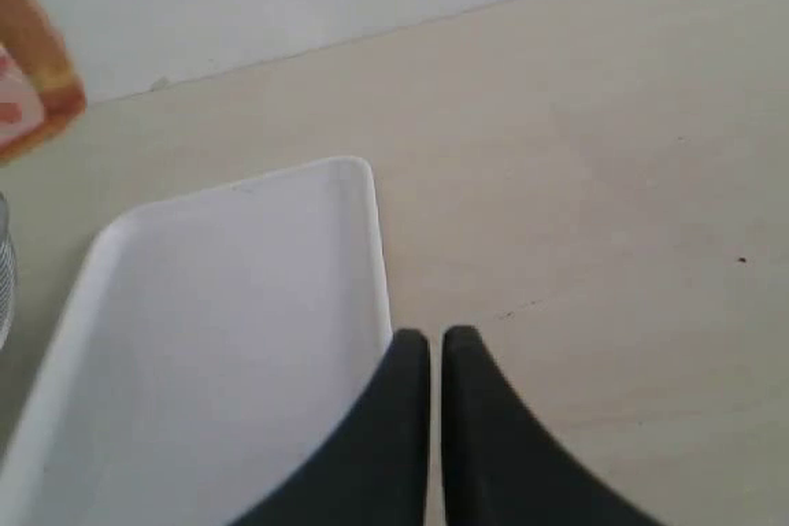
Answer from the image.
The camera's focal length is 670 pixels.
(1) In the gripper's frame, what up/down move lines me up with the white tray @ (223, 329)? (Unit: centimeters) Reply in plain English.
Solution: In the tool frame, the vertical correction needed to align with the white tray @ (223, 329) is 13.7 centimeters down.
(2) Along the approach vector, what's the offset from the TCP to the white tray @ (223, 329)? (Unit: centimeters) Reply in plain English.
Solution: Projected onto the approach axis, the distance from the fingertips to the white tray @ (223, 329) comes to 23.6 centimeters.
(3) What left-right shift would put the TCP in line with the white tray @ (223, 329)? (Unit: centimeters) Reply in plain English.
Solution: The left/right displacement of the white tray @ (223, 329) relative to the tool tip is 11.8 centimeters left.
